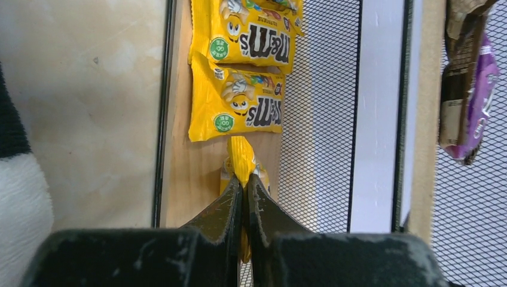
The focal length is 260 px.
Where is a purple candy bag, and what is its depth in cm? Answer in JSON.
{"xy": [486, 70], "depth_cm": 11.7}
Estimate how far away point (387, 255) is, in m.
0.032
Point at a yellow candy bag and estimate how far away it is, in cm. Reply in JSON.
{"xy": [238, 95], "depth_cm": 20.9}
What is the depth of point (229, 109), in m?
0.208
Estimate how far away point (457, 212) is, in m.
0.351
